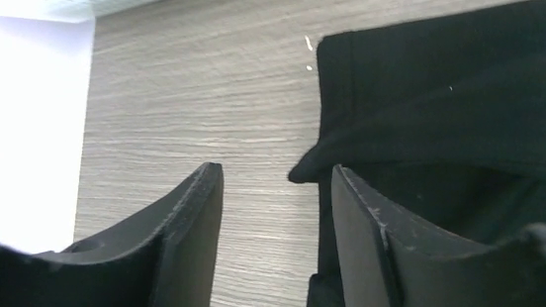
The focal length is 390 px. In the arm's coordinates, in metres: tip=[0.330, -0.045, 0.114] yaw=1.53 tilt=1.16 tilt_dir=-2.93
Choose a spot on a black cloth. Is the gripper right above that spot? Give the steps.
Black cloth: at (466, 114)
Spot straight below the gripper: (358, 190)
Error right in the image ≈ 0.063 m
Error up in the image ≈ 0.039 m
Image right, in the arm's axes = (cos(yaw), sin(yaw)) = (cos(1.53), sin(1.53)) = (0.041, 0.999)
Image up, in the arm's axes = (-sin(yaw), cos(yaw)) = (-0.999, 0.041)
Move = error right × image right + error up × image up = 0.063 × (0.041, 0.999) + 0.039 × (-0.999, 0.041) = (-0.036, 0.065) m
Goal = tip + move = (0.330, -0.045) + (-0.036, 0.065) = (0.294, 0.020) m
Length of the move = √((-0.036)² + 0.065²) = 0.074 m
Lined up (within 0.02 m)? 0.074 ≥ 0.02, so no
